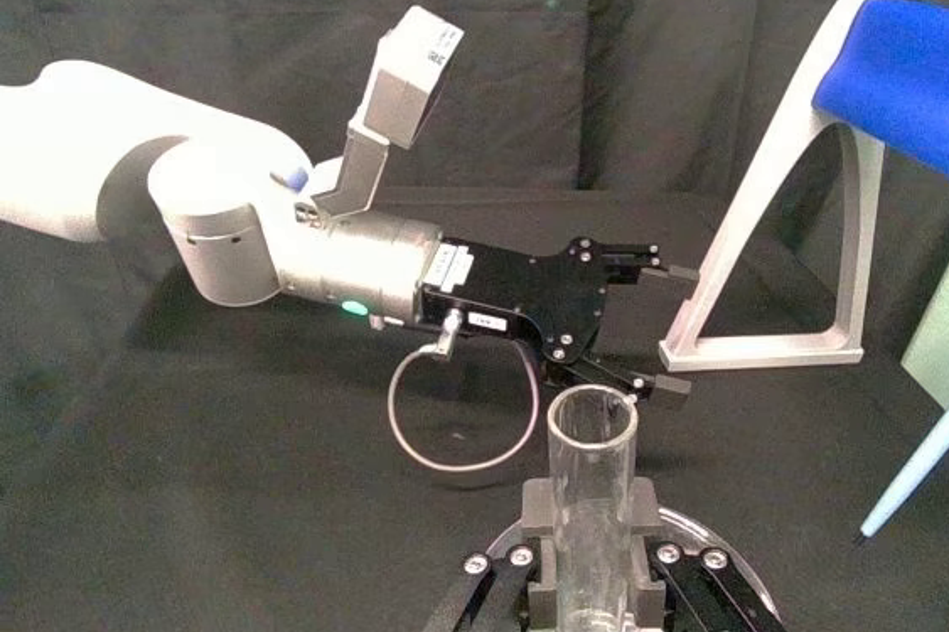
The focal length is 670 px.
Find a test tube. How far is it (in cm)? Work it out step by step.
Location: (590, 417)
Edge pixels: (555, 508), (629, 508)
Size in pixels = 629 - 555 = 74 px
Actual size ≈ 1.5 cm
Depth = focal length * actual size / size in pixels = 670 * 1.5 / 74 = 13.6 cm
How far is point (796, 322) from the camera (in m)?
0.596
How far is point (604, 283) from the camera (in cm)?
37.2
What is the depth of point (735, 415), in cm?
48.0
